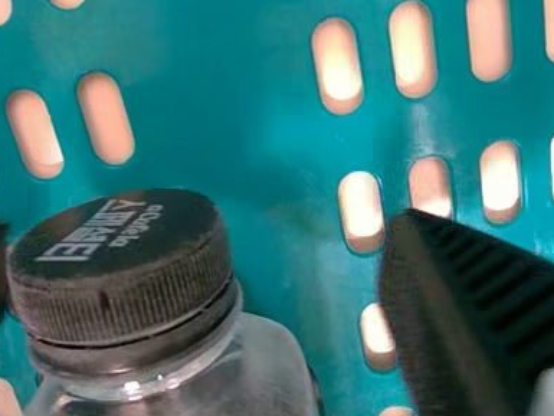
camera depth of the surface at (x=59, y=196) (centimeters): 13.5
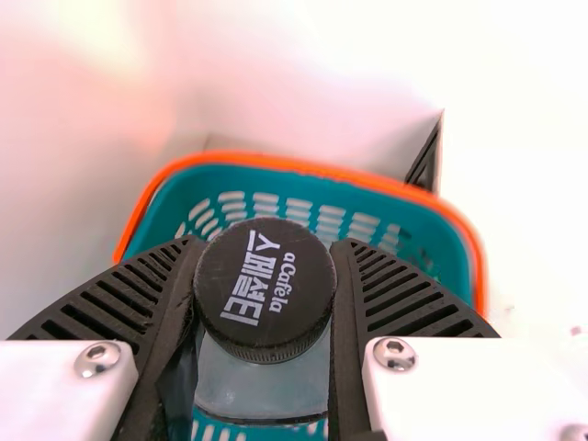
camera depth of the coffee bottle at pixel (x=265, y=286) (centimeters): 9.5
